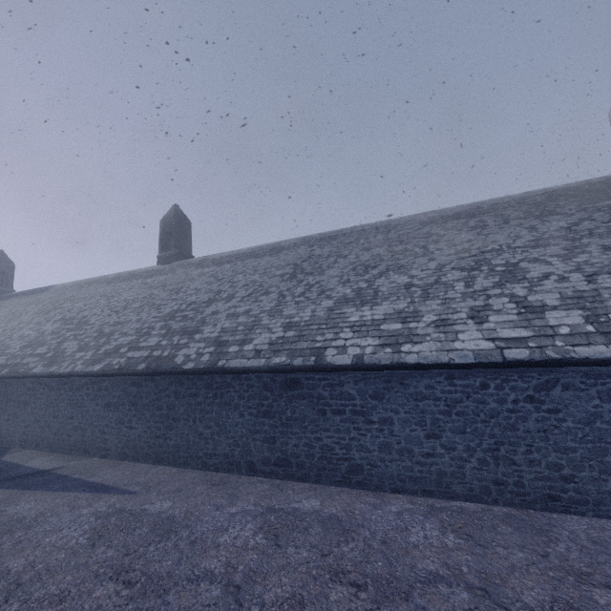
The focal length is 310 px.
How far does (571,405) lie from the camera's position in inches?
232

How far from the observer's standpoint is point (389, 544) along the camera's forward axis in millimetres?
5090

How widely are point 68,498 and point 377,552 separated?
736cm

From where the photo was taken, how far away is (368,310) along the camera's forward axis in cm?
895

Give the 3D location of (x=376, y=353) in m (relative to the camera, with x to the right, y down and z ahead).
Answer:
(1.73, 1.17, 7.44)

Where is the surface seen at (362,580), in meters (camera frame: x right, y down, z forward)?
(0.80, 3.90, 4.32)

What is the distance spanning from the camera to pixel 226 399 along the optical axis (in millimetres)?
8789

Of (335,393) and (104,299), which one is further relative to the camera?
(104,299)

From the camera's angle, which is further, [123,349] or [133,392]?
[123,349]

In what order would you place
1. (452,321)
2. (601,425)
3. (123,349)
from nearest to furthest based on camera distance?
(601,425) → (452,321) → (123,349)

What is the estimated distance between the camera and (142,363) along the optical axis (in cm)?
1026

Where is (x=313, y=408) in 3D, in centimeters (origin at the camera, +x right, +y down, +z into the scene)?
(21, 262, 780)

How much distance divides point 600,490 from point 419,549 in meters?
3.66

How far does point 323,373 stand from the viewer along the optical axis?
309 inches

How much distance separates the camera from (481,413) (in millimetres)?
6426

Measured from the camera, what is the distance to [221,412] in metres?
8.80

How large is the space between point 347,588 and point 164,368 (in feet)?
24.8

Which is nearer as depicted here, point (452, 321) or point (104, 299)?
point (452, 321)

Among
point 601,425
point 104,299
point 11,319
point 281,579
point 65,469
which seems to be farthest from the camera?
point 11,319

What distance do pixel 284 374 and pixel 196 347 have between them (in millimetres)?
3558

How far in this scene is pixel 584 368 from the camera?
5.91 meters

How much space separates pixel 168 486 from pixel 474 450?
7.36 m

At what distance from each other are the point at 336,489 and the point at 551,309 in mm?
6461
